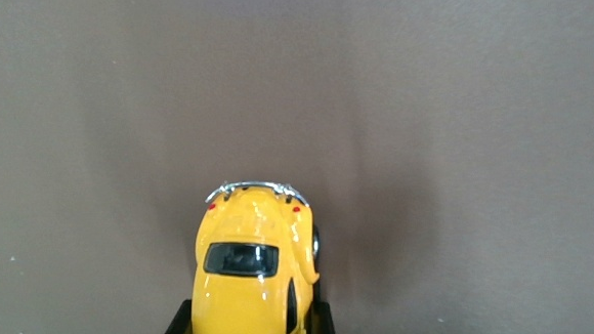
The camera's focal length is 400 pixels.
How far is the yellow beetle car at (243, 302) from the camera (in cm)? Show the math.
Real size ≈ 4.2 cm
Endpoints: (193, 301), (310, 304)
Size in pixels = √((310 − 193)² + (304 − 301)²) = 117 px
Depth = focal length × real size ÷ size in pixels = 400 × 4.2 ÷ 117 = 14.4 cm
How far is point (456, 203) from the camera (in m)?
0.140
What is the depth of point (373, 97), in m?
0.142
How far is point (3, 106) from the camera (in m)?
0.189
